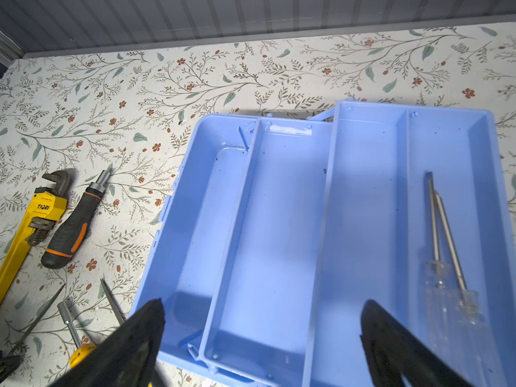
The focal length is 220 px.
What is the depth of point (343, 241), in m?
0.178
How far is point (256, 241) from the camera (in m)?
0.225
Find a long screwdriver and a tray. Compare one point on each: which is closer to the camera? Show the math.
Long screwdriver: at (65, 242), depth ~ 32.1 cm
Tray: at (295, 233), depth ~ 22.1 cm
Compare the depths: 22.1 < 32.1
Answer: tray
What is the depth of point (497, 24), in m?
0.356
